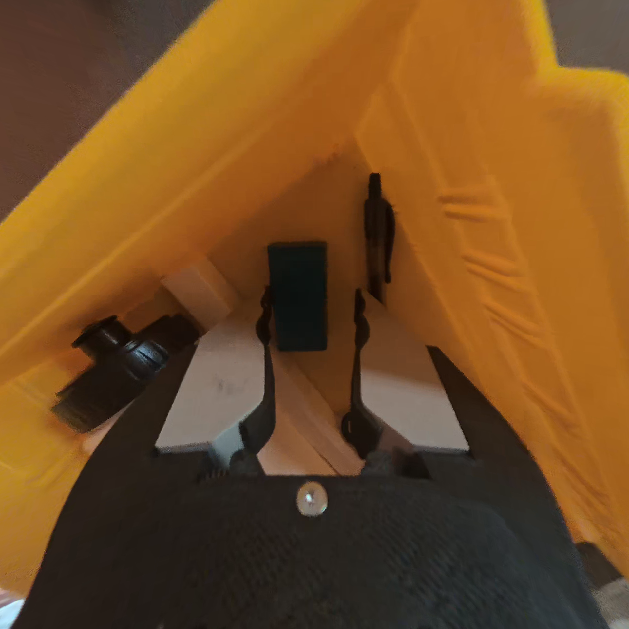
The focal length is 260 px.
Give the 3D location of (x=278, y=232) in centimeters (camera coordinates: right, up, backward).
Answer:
(-1.9, 4.4, -14.0)

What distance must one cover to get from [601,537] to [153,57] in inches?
12.87

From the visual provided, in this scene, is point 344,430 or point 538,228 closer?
point 538,228

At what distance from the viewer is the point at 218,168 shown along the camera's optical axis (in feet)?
0.220

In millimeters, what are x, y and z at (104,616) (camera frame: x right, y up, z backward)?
(-30, -43, -37)

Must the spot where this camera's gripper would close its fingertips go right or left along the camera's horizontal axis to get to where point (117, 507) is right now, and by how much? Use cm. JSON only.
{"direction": "left", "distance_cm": 3.9}

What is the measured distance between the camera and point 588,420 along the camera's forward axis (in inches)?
3.47

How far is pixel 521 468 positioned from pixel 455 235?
0.071 m

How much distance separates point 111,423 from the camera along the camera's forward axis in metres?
0.109

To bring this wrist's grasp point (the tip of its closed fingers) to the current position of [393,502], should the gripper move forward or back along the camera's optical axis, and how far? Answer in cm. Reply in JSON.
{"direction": "back", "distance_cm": 10.3}

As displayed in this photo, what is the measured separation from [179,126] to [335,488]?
7.2 cm

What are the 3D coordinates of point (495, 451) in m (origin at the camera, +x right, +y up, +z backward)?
(0.042, -0.032, -0.062)

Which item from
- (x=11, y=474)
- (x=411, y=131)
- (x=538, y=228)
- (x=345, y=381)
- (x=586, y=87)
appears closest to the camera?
(x=586, y=87)

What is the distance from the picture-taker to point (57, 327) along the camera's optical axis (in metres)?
0.098

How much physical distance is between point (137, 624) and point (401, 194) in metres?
0.137

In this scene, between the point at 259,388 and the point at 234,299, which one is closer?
the point at 259,388

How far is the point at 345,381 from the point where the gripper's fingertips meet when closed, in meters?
0.067

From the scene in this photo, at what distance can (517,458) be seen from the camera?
0.198 feet

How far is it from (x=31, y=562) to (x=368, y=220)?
19.7 cm

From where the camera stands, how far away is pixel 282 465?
0.513 feet

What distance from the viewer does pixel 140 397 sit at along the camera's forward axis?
0.241 ft

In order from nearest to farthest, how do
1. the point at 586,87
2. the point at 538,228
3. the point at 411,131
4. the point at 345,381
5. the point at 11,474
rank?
the point at 586,87
the point at 538,228
the point at 411,131
the point at 11,474
the point at 345,381

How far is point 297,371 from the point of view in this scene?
163 mm

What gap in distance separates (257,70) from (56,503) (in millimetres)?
172

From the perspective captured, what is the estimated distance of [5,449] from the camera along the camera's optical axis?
10.7 cm

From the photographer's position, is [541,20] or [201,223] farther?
[201,223]

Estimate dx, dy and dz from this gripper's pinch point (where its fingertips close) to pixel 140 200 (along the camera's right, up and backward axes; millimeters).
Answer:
(-39, 11, 94)
